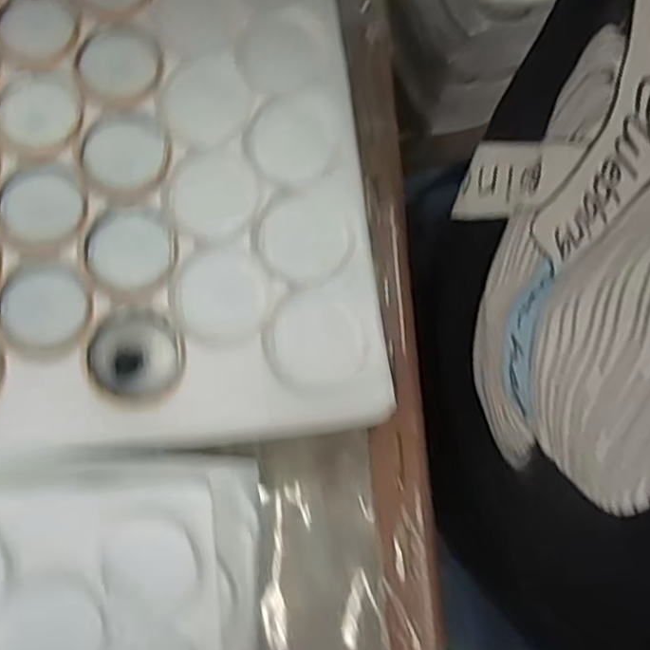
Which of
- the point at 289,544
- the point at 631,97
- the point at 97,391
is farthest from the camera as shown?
the point at 289,544

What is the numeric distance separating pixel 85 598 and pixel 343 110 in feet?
0.95

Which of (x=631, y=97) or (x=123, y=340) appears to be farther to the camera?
(x=123, y=340)

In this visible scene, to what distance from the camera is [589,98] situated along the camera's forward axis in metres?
0.25

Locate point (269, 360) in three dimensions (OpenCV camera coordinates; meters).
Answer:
(-0.030, 0.018, 0.351)

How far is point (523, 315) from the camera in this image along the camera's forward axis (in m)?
0.28

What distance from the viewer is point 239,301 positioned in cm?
35.5

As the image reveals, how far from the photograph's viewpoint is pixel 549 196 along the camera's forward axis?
0.915ft

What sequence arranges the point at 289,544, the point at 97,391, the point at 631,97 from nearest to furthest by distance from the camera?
the point at 631,97
the point at 97,391
the point at 289,544

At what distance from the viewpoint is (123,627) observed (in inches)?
12.51

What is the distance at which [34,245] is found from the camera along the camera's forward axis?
13.38 inches

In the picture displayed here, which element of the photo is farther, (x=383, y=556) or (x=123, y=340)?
(x=383, y=556)

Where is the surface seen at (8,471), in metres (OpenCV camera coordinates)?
(-0.160, 0.074, 0.320)

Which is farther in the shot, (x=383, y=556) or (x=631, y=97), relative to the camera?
(x=383, y=556)

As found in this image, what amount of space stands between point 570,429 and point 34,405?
239mm

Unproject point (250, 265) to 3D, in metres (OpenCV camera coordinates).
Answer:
(-0.041, -0.032, 0.360)

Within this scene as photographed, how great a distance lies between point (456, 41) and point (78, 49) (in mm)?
338

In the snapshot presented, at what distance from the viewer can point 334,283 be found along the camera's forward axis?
363mm

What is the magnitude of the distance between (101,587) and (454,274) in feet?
0.99

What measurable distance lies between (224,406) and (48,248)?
0.413 feet

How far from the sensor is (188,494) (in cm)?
34.3

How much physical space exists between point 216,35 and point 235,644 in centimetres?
32.8

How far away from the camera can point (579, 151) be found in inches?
10.25
